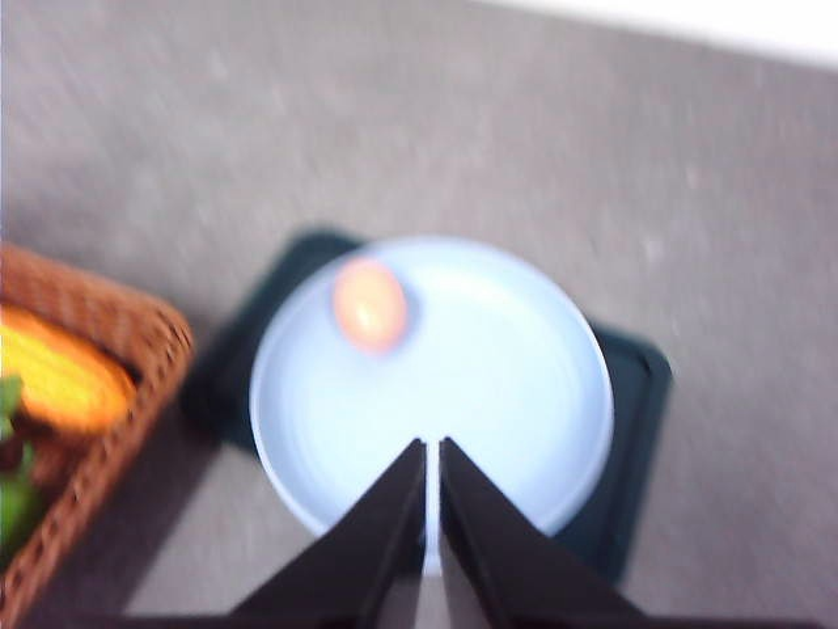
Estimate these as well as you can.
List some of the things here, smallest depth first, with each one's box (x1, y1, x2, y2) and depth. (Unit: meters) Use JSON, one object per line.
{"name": "green vegetable", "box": [0, 376, 45, 571], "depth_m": 0.281}
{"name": "yellow corn", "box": [0, 304, 135, 432], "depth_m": 0.308}
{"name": "brown wicker basket", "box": [0, 244, 191, 629], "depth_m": 0.326}
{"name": "orange egg", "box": [333, 258, 407, 353], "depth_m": 0.343}
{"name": "dark green tray", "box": [181, 232, 670, 582], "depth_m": 0.356}
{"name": "white bowl", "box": [250, 237, 613, 571], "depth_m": 0.366}

